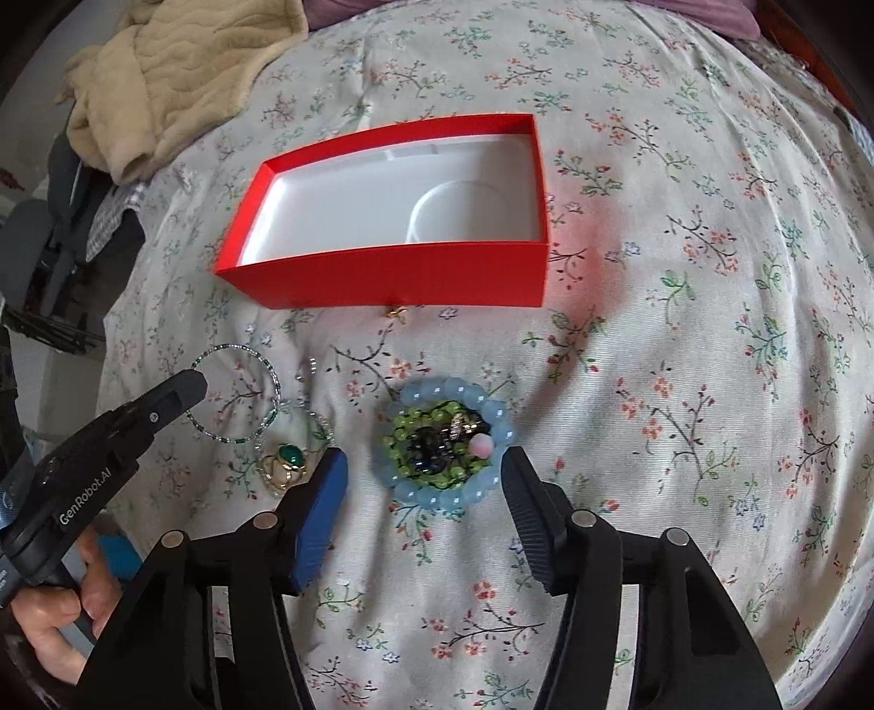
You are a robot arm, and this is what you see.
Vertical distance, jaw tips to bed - 30 mm
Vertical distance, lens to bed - 159 mm
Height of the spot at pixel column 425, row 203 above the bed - 26 mm
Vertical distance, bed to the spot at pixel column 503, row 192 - 30 mm
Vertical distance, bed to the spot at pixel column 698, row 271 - 0 mm
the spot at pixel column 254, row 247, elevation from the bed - 37 mm
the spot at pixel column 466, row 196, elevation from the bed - 26 mm
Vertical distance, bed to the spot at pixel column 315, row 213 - 30 mm
